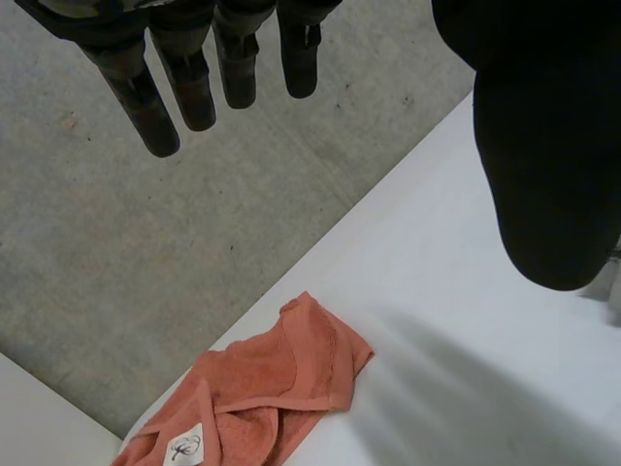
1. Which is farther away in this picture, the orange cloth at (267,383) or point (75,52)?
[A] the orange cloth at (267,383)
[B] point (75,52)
[B] point (75,52)
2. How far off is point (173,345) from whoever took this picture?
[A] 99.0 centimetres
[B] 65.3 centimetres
[B] 65.3 centimetres
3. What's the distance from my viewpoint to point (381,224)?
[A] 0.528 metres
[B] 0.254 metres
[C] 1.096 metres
[A] 0.528 metres
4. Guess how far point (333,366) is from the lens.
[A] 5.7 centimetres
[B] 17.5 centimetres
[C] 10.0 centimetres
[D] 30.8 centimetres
[D] 30.8 centimetres
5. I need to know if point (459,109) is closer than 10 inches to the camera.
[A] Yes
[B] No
[B] No
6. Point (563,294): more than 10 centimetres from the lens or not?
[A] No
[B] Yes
[B] Yes
